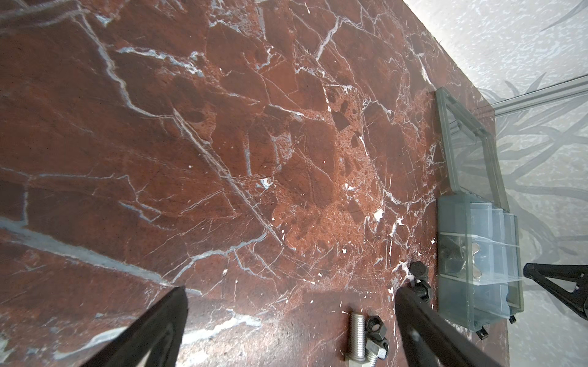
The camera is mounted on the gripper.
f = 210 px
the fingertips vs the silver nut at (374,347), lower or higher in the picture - Higher
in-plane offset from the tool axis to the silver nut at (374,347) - Right 0.090 m, down 0.167 m
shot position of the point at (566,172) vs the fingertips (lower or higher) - Higher
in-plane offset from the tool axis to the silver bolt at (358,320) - Right 0.072 m, down 0.144 m
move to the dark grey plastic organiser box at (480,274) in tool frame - Right 0.317 m, down 0.199 m, forward 0.182 m
